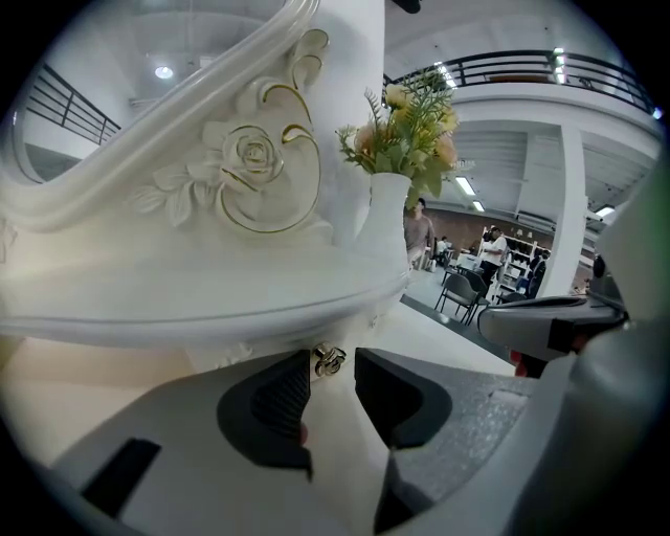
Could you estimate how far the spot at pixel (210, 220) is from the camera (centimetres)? Roughly 13.3 centimetres.
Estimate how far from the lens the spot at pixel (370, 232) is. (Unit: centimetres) Its depth is about 21.1 centimetres.
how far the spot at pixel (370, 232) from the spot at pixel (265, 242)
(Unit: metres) About 0.134 metres.
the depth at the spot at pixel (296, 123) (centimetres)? Around 14.3 centimetres.
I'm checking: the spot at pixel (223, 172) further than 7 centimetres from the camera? Yes
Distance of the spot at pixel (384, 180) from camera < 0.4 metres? Yes
